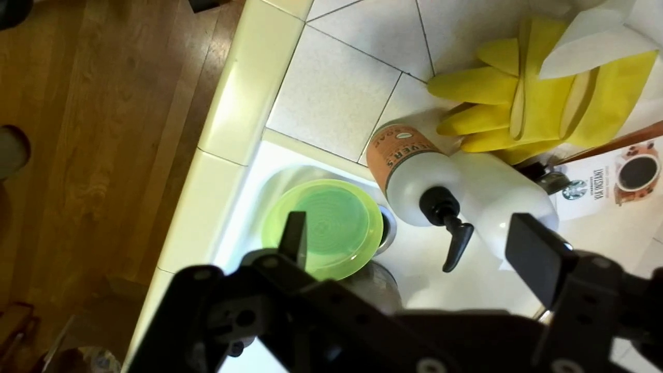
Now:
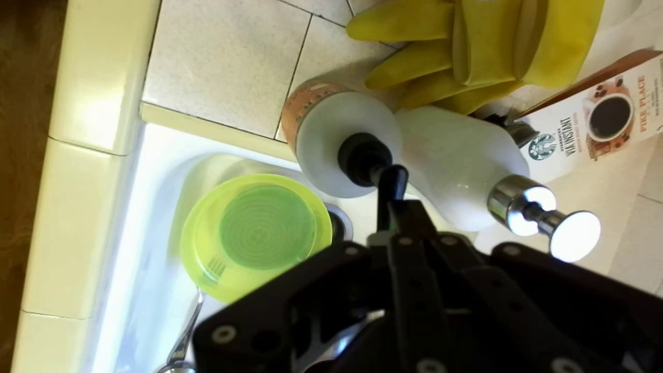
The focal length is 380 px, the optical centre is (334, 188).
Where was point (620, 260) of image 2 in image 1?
hidden
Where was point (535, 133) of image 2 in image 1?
[569, 183]
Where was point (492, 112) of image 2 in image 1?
[536, 160]
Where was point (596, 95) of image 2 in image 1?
[628, 154]
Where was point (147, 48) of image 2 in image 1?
[276, 90]
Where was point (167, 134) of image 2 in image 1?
[276, 150]
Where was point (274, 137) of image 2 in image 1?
[357, 161]
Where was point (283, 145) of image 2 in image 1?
[363, 168]
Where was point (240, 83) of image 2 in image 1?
[338, 119]
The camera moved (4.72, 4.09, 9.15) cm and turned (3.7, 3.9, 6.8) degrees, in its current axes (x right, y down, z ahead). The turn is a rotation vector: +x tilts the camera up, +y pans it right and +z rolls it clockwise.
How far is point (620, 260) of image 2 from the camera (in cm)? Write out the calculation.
In image 1: hidden, so can't triangulate
Estimated depth ≈ 44.6 cm
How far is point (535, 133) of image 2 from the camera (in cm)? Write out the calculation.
In image 1: (569, 183)
Lens distortion: small
Without the rotation = (569, 183) rotated by (-3.7, -3.9, -6.8) degrees = (534, 182)
Shift in y = 182 - 133 = 49 px
Pixels from centre = 182 - 188 = -6 px
Depth = (focal length · move down - pixels from centre · move ahead) / shift = (380 · 4.09 - (-6) · 9.15) / 49 = (1554.2 - (-54.9)) / 49 = 1609.1 / 49 = 32.8 cm
